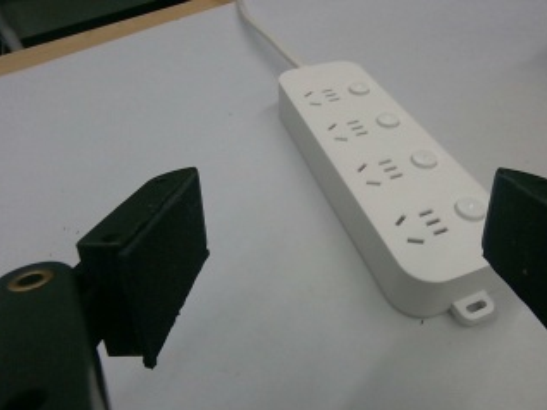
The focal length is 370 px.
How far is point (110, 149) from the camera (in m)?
0.27
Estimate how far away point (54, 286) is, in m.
0.07
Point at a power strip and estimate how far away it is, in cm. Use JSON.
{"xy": [389, 176], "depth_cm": 20.6}
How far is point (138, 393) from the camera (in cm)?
15.8
